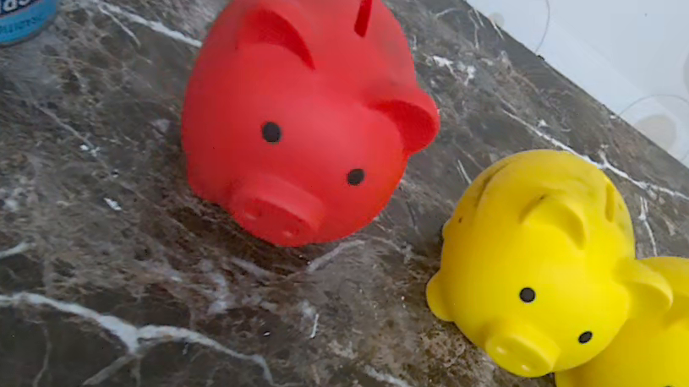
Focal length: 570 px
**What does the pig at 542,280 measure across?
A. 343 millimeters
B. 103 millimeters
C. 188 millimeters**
B

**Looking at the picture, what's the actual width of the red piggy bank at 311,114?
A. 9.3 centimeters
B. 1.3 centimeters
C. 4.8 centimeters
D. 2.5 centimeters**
A

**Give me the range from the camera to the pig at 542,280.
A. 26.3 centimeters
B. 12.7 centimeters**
A

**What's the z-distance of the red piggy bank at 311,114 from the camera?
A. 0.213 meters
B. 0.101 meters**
A

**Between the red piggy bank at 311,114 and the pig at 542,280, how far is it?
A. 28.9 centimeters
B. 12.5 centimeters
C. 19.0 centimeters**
B

